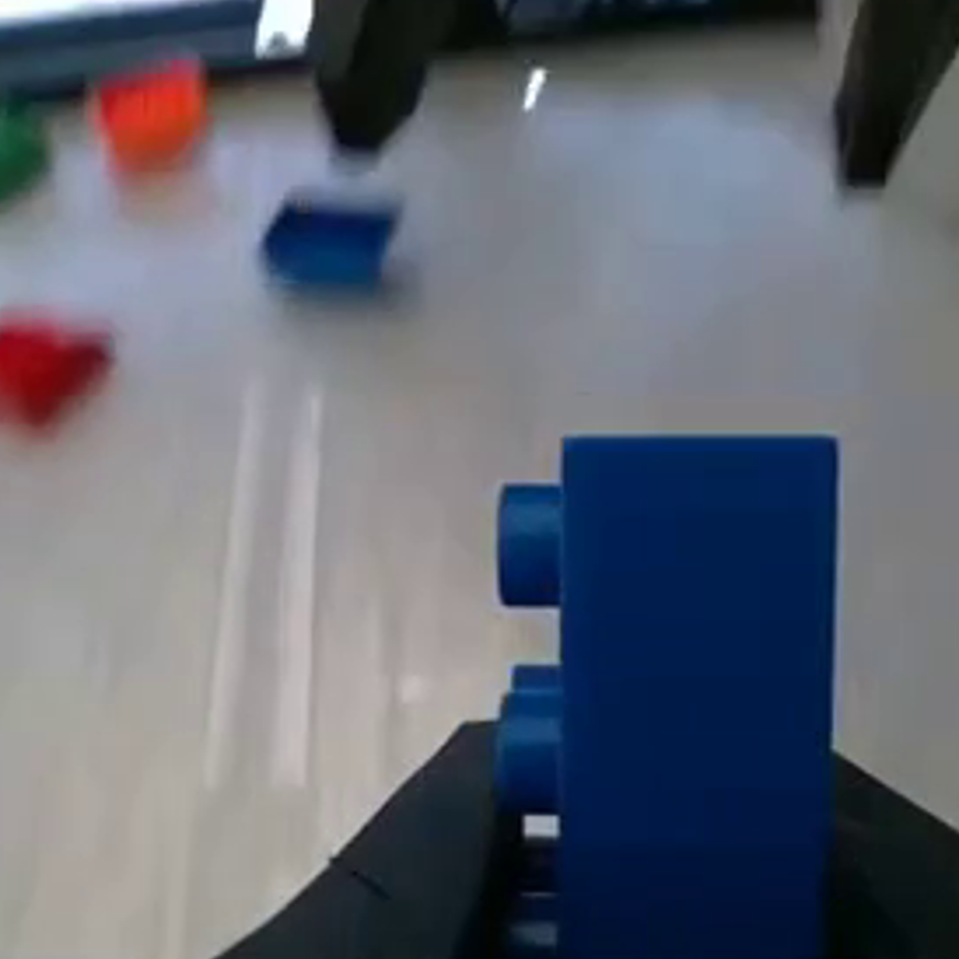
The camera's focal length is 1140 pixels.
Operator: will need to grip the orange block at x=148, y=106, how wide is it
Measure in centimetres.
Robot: 4.5cm
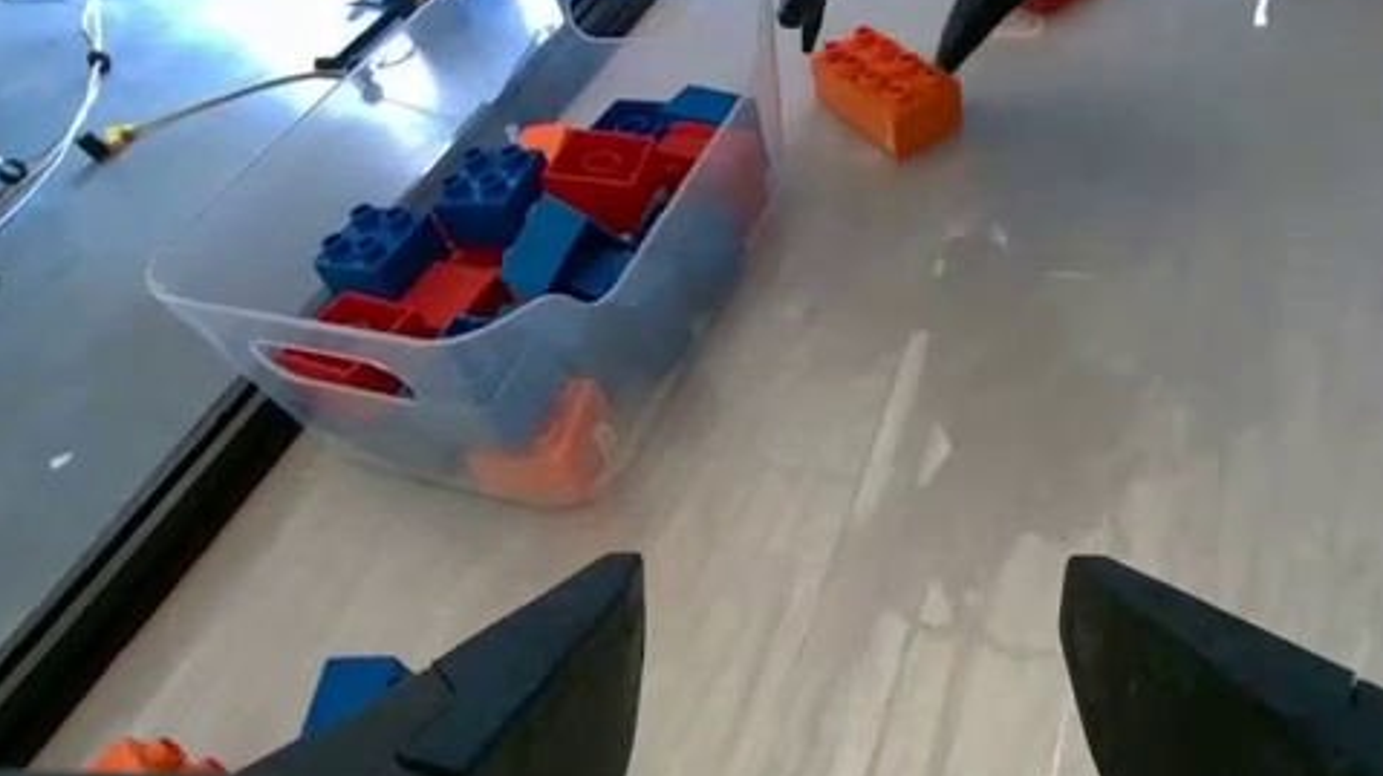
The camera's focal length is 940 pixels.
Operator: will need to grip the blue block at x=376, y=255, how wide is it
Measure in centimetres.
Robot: 3.7cm
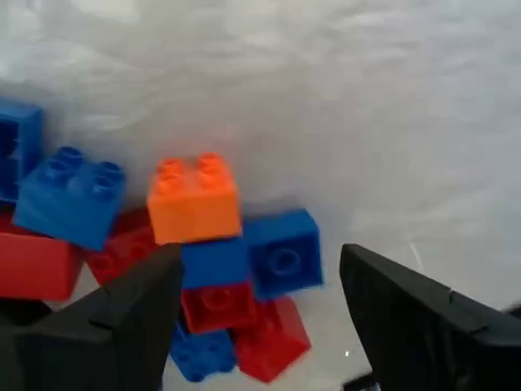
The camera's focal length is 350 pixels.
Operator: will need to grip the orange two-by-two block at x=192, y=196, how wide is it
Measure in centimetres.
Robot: 3.0cm
